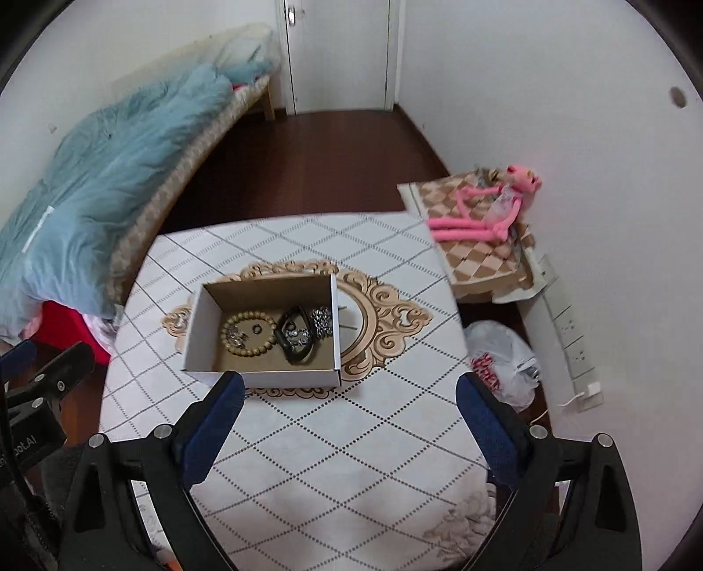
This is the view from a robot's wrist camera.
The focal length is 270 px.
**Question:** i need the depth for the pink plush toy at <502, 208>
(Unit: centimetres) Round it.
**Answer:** 67 centimeters

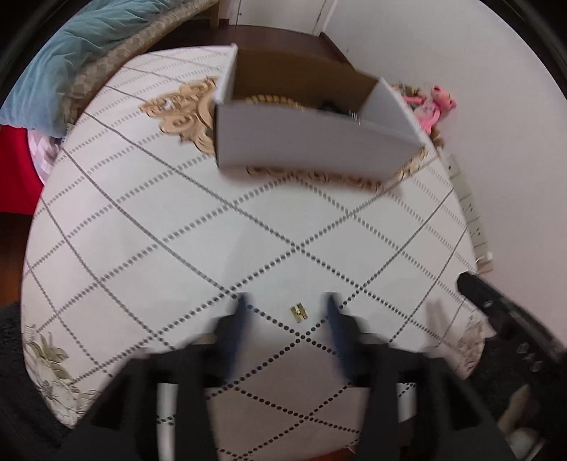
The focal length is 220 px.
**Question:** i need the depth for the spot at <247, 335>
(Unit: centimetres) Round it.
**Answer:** 14 centimeters

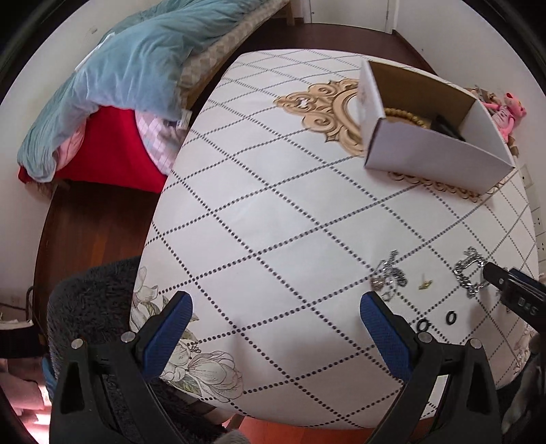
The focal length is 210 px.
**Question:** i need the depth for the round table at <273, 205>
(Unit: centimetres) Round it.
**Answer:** 19 centimeters

